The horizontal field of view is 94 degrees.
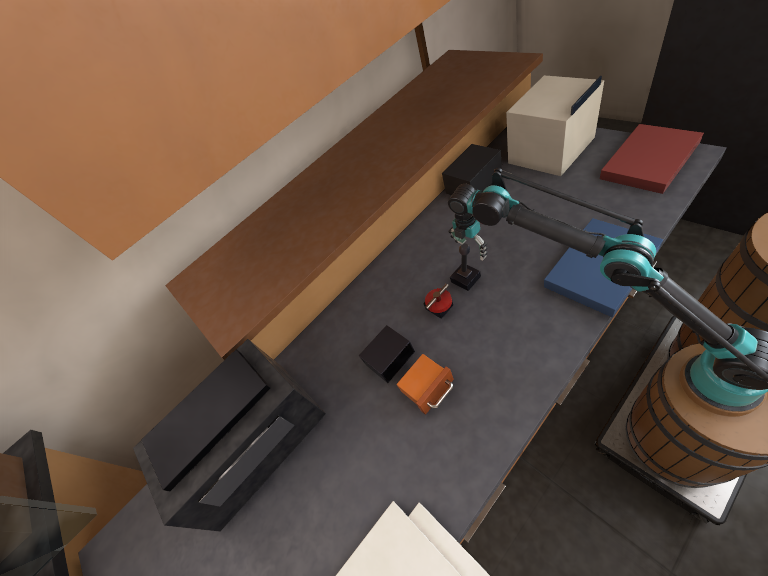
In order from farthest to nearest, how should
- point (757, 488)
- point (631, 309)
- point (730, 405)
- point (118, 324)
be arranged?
point (631, 309) > point (118, 324) > point (757, 488) > point (730, 405)

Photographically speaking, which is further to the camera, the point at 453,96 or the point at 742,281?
the point at 453,96

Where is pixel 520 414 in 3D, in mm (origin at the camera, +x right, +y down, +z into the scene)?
(434, 402, 1141)

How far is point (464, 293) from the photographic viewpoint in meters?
1.472

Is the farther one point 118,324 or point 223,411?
point 118,324

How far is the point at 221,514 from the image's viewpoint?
116.6 centimetres

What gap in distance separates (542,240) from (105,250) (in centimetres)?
153.6

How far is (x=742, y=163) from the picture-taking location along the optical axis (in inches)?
75.76

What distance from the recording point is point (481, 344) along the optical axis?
1.319 meters

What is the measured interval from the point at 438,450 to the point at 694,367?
2.772ft

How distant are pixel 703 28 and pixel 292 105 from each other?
1933mm

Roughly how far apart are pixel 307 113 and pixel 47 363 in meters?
1.890

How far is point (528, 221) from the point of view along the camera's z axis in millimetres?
1039

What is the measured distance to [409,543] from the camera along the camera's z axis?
1.010 metres

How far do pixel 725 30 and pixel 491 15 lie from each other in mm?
1747

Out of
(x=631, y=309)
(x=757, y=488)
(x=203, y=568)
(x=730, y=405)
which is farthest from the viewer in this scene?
(x=631, y=309)

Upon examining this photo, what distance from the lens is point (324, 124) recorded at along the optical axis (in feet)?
7.392

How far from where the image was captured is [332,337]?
1.539m

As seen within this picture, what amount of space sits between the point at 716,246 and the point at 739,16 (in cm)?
122.1

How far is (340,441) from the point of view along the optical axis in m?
1.261

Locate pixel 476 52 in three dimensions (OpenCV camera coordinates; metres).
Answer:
(0.551, -1.403, 2.139)

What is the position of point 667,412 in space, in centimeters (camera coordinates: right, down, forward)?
(93.5, 41.1, 118.4)

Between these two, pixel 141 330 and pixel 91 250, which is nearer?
pixel 91 250
